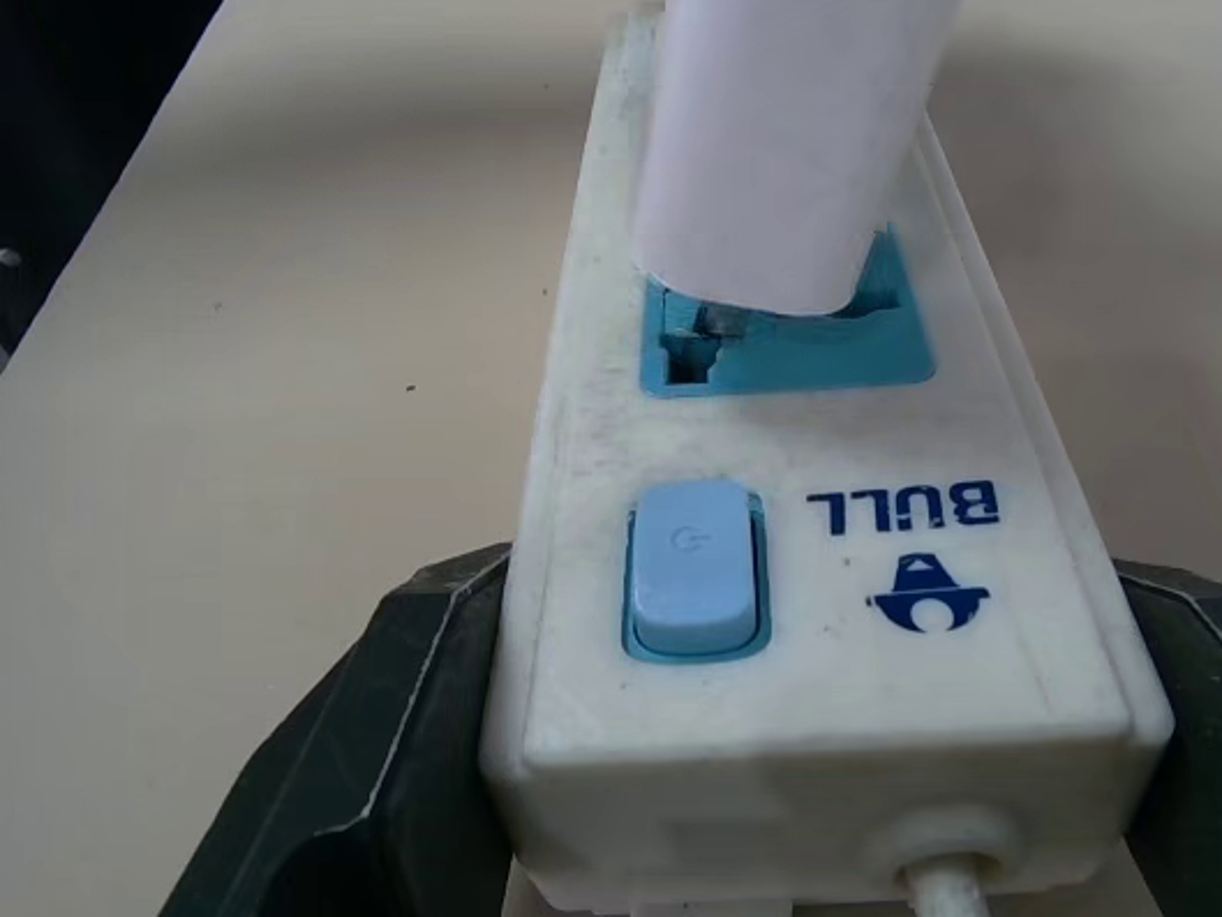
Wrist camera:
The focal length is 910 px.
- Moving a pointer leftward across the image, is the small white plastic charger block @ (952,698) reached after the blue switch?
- No.
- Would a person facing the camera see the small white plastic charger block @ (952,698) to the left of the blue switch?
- Yes.
